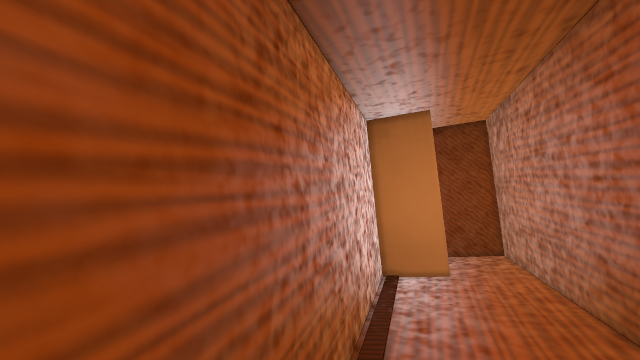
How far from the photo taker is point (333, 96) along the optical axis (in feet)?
2.824

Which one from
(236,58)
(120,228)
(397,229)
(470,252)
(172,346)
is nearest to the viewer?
(120,228)

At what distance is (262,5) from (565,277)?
1.202m

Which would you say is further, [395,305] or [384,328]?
[395,305]

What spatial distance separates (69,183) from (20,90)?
0.054m

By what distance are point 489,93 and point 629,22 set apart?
674mm

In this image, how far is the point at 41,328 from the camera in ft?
0.507

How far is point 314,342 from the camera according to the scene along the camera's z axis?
0.512 meters

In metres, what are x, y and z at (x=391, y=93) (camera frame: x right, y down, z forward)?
(0.279, -0.338, 1.142)

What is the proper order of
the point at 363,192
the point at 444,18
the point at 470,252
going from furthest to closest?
the point at 470,252, the point at 363,192, the point at 444,18

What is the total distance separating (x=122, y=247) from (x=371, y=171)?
4.401 feet

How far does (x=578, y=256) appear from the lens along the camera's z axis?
877 millimetres

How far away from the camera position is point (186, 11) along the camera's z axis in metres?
0.290

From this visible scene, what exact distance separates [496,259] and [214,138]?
1.736m

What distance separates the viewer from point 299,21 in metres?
0.632

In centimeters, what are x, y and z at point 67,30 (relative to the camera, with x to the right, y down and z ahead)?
(-15.8, -9.4, 18.3)

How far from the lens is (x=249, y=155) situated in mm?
374

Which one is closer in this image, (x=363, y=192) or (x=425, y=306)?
(x=425, y=306)

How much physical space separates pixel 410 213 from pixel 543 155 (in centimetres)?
57.5

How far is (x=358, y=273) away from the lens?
3.019 ft

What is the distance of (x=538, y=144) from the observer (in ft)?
3.477

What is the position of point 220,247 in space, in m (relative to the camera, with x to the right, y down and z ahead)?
(-0.102, 0.069, 0.300)

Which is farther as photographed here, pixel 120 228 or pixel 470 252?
pixel 470 252
